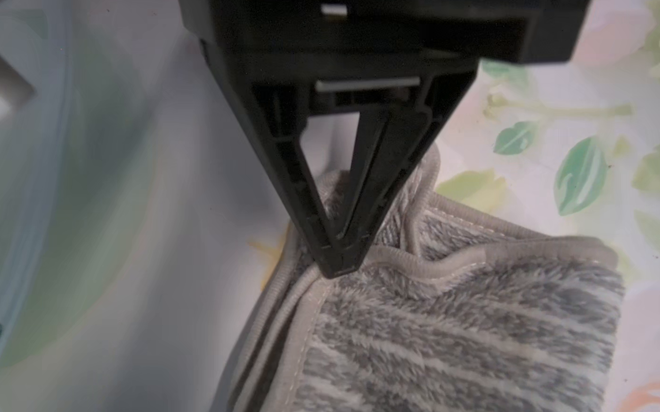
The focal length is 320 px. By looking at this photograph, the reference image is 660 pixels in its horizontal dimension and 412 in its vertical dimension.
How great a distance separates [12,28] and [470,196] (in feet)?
0.878

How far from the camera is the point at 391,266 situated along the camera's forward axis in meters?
0.124

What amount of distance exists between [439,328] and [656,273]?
9.7 cm

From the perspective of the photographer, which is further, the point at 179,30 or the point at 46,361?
the point at 179,30

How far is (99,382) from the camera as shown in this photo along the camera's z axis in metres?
0.149

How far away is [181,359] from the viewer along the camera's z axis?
5.65 inches

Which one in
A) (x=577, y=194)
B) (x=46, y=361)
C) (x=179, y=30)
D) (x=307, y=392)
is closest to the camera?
(x=307, y=392)

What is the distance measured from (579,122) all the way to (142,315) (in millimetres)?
217

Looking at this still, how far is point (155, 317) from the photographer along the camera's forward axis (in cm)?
15.1

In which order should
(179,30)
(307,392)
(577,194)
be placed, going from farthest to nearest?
(179,30)
(577,194)
(307,392)

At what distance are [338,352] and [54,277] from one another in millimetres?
148

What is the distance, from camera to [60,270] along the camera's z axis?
0.168m

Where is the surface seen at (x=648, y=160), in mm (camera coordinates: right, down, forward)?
(139, -19, 126)

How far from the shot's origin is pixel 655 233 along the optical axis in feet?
0.384

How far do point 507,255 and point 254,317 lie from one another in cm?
10.9

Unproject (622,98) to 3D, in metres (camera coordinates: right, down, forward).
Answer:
(0.134, -0.046, 0.136)

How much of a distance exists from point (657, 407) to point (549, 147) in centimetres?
10.7

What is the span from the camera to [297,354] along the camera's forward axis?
0.367 ft

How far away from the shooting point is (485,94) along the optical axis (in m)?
0.149

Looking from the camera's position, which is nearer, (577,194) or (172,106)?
(577,194)

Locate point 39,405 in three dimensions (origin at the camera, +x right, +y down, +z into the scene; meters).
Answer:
(-0.131, 0.086, 0.151)

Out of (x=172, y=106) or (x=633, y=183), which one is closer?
(x=633, y=183)

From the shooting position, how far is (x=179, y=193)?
0.543 ft
